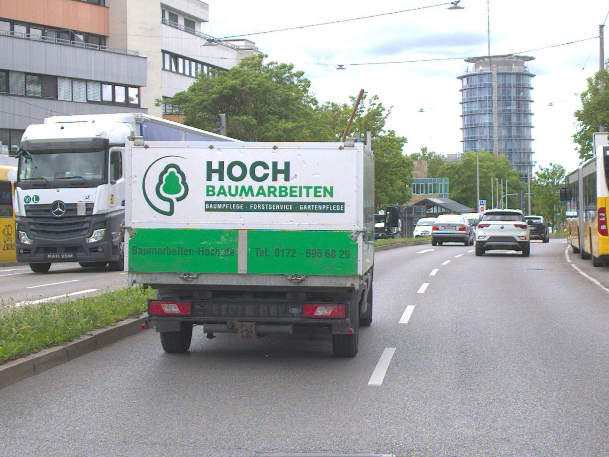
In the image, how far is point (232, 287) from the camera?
37.1 ft

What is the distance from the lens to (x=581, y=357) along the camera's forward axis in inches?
534

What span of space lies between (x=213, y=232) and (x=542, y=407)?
3.18 metres

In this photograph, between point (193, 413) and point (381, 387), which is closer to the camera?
point (193, 413)

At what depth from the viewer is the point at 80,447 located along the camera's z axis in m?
8.35

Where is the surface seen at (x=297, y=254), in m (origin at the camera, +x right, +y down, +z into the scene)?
(-0.06, 0.22, 11.21)

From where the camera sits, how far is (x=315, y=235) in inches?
442

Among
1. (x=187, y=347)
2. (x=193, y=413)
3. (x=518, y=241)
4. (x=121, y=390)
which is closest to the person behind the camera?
(x=193, y=413)

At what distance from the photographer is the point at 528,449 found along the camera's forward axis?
858cm

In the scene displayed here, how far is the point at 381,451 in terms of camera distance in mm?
8338

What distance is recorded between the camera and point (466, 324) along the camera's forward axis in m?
17.2

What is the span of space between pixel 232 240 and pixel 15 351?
2.11 metres

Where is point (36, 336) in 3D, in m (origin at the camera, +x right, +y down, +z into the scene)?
(-2.58, 1.03, 12.61)

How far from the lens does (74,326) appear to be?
13413 mm

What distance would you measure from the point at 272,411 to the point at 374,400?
973 millimetres

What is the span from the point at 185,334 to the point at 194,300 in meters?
0.81

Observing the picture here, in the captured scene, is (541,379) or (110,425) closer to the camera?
(110,425)

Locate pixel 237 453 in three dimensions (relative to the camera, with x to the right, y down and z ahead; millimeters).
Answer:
(-423, 1403, 8225)

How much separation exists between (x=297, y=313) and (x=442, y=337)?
4.21 m

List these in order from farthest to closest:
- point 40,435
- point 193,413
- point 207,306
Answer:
1. point 207,306
2. point 193,413
3. point 40,435

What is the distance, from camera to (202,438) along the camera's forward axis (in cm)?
876

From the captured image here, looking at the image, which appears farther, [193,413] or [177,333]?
[177,333]

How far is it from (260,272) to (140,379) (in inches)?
55.4
